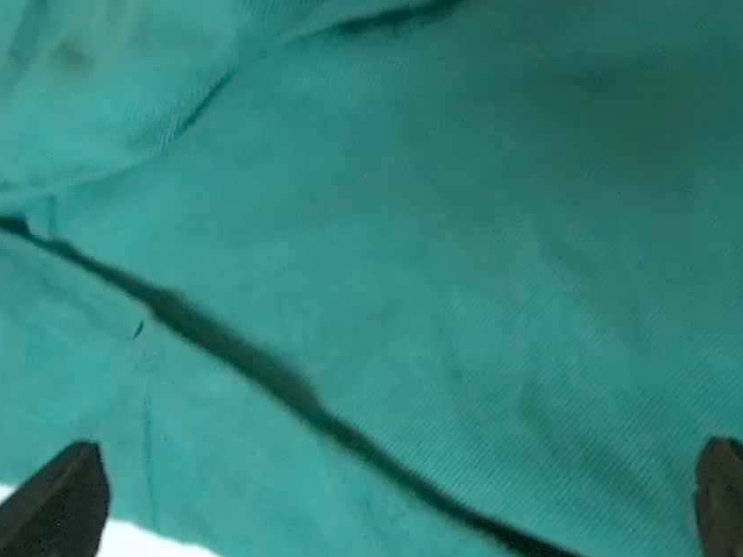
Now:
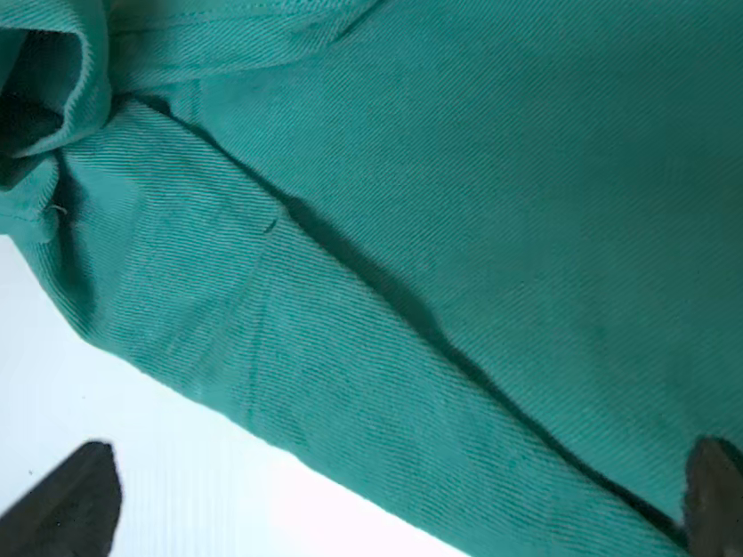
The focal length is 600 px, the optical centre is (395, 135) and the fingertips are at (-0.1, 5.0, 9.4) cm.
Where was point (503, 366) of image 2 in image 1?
[380, 425]
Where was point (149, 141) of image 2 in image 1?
[5, 266]
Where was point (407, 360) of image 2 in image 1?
[289, 438]
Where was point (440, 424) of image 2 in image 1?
[328, 495]
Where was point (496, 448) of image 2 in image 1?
[378, 509]
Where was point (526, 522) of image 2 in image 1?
out of view
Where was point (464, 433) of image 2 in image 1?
[348, 500]
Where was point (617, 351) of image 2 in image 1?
[475, 391]
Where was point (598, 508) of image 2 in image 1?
[471, 547]
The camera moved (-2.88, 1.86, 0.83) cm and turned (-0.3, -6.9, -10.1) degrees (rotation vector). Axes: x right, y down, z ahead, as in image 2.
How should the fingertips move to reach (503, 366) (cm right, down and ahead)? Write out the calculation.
Match in image 1: (380, 425)
Lens distortion: small
Without the rotation = (380, 425) rotated by (0.3, 6.9, 10.1) degrees = (402, 420)
Parallax in x = 402 − 503 = -101 px
Pixels from centre = 402 − 395 = 7 px
Depth = (focal length × move right − pixels from centre × move ahead) / parallax = (600 × (-2.88) − 7 × 0.83) / (-101) = (-1728 − 5.81) / (-101) = -1733.81 / (-101) = 17.2 cm
Right of the camera ≈ 3.1 cm
Down from the camera ≈ 6.2 cm
Offset = (right, down, depth) − fingertips = (3.1, 6.2, 17.2) − (-0.1, 5.0, 9.4) = (3.2, 1.2, 7.8) cm
Would the fingertips close on that exact spot? no
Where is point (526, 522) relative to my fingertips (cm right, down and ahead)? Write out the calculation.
Match in image 1: out of view, so can't triangulate
Estimated depth ≈ 16.8 cm
Right of the camera ≈ 3.6 cm
Down from the camera ≈ 10.2 cm
Offset = (right, down, depth) − fingertips = (3.6, 10.2, 16.8) − (-0.1, 5.0, 9.4) = (3.7, 5.2, 7.4) cm
Would the fingertips close on that exact spot? no
